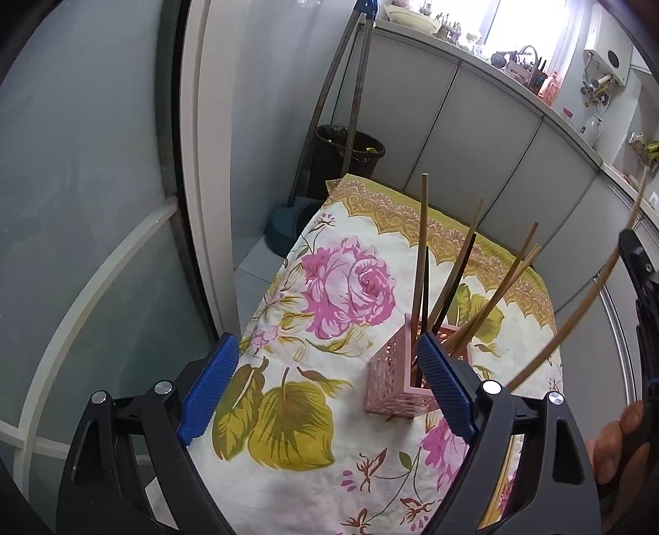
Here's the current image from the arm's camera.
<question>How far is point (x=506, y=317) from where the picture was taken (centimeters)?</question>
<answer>39.8 cm</answer>
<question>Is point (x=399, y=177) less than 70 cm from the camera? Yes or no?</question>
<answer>No</answer>
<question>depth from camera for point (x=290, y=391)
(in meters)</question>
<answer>0.243 m</answer>
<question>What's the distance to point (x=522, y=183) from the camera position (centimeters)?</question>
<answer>82.7 cm</answer>
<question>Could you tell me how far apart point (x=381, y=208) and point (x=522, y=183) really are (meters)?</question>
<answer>0.855 m</answer>
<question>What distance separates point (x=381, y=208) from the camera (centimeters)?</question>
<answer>48.6 cm</answer>
